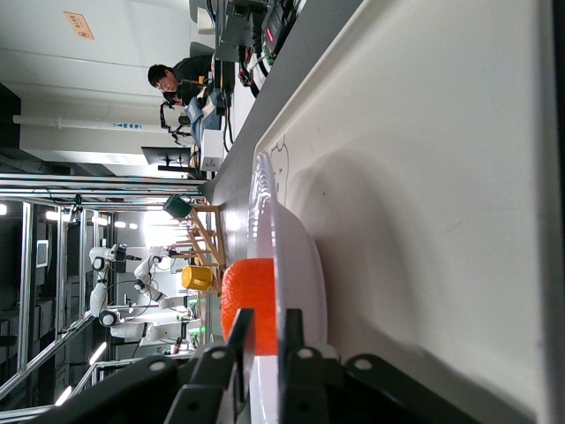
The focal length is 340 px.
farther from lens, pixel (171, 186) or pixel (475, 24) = pixel (171, 186)
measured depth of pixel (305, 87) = 0.245 m
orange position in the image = (249, 284)
